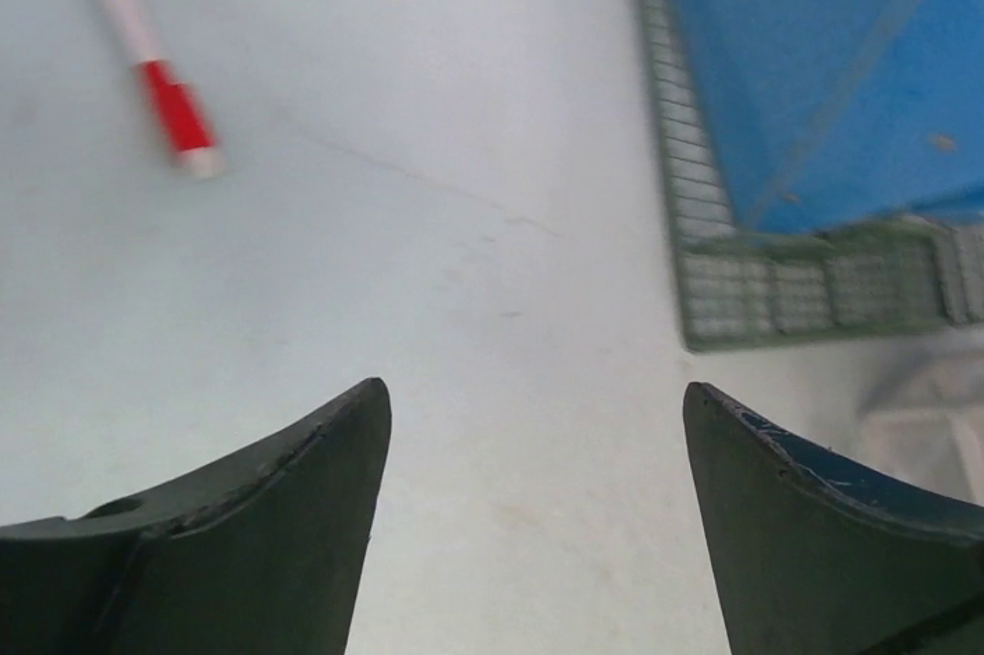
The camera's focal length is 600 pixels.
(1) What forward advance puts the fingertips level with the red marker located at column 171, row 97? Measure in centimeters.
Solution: Approx. 10.8 centimeters
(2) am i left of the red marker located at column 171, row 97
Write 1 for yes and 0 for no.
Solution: 0
